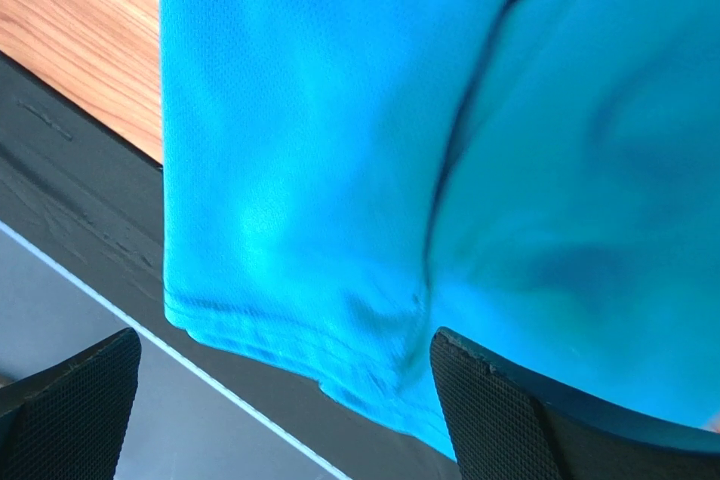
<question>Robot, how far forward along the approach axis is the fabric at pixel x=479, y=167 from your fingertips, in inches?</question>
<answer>Something like 1.2 inches.</answer>
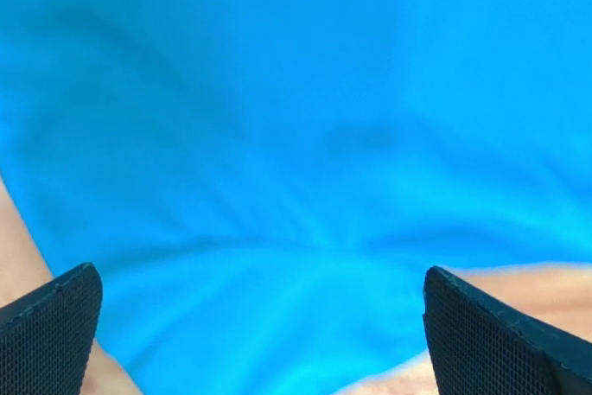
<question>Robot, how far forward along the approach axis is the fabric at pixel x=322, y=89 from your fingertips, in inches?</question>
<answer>Something like 4.0 inches.</answer>
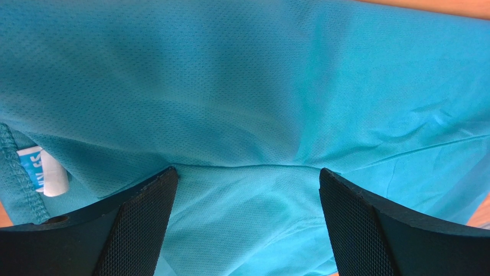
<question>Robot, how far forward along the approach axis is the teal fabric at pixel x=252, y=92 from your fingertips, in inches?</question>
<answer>Something like 1.2 inches.</answer>
